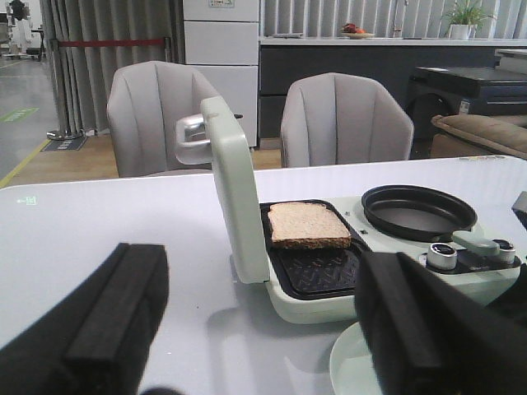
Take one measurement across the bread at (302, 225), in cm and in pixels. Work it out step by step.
Actual span ≈ 10.1 cm
Edge pixels: (271, 225), (343, 225)
Span in pixels = 343 - 271 = 72 px
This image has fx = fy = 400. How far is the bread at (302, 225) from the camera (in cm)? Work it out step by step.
Depth = focal length * actual span / span in pixels = 400 * 10.1 / 72 = 56.1 cm
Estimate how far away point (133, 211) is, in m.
0.76
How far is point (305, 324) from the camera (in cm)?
48.0
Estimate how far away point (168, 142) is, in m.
1.76
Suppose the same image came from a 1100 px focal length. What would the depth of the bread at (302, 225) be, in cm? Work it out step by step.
Depth = focal length * actual span / span in pixels = 1100 * 10.1 / 72 = 154.3 cm
